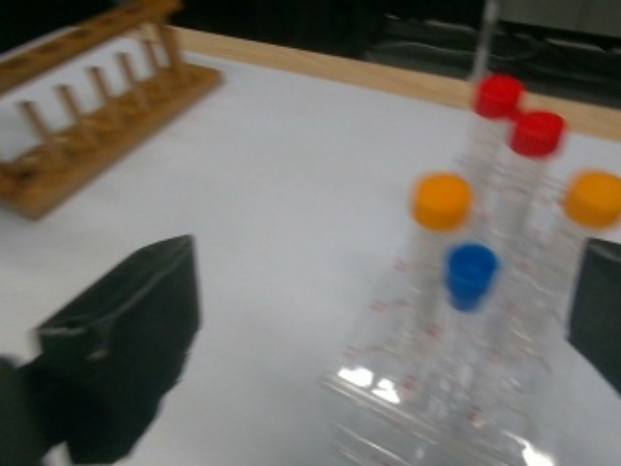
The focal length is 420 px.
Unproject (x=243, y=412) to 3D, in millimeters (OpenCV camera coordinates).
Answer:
(-34, 92, 219)

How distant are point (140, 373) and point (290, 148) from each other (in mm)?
325

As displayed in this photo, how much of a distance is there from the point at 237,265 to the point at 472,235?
0.157m

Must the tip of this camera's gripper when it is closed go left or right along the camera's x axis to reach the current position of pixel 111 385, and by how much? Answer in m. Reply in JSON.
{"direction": "left", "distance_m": 0.045}

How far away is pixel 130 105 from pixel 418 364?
386 mm

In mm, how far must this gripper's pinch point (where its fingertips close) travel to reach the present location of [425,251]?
56

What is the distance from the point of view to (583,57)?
5.682 ft

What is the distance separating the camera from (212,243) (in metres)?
0.305

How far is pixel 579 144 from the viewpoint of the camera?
34.6 centimetres

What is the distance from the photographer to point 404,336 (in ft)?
0.545

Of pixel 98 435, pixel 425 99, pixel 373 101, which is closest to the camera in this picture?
pixel 98 435

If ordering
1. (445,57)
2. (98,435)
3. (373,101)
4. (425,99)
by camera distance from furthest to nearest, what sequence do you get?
(445,57) → (425,99) → (373,101) → (98,435)

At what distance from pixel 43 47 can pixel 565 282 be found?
1.349 ft

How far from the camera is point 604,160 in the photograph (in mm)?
331

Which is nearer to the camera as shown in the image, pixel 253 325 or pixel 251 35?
pixel 253 325

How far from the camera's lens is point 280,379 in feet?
0.752

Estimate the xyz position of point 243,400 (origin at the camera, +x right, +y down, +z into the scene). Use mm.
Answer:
(-35, 88, 223)

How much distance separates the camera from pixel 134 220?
329mm

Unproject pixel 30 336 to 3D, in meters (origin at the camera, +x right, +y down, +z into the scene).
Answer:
(-0.168, 0.062, 0.264)

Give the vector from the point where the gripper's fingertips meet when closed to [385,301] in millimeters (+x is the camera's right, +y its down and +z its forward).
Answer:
(15, 23, 69)

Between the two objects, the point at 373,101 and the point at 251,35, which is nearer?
the point at 373,101

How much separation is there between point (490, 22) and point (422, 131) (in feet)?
4.606

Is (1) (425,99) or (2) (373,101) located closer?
(2) (373,101)

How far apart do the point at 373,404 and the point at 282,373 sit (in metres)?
0.094

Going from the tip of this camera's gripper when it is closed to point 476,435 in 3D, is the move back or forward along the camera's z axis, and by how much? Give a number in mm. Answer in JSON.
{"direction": "forward", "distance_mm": 24}

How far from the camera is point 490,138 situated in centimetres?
19.2

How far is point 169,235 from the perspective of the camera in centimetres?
31.4
